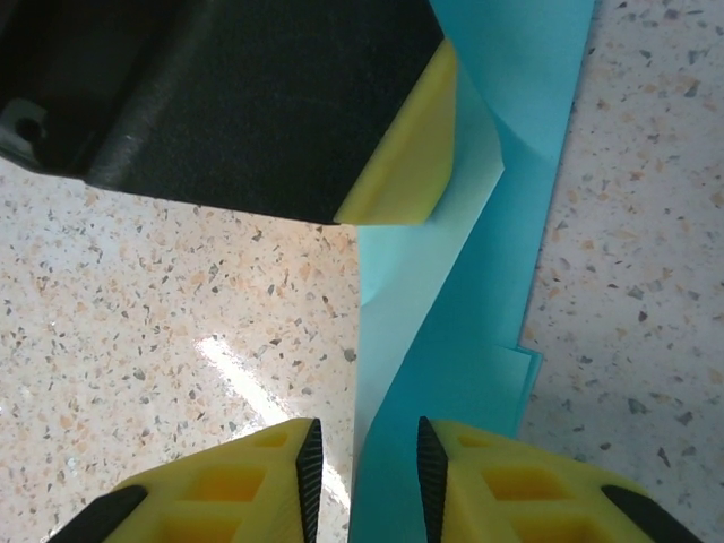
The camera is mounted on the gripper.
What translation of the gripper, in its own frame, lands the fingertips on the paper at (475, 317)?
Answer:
Right: 3 cm, up: 1 cm and forward: 3 cm
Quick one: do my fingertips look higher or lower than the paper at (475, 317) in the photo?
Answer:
Lower
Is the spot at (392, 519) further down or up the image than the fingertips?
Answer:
Down
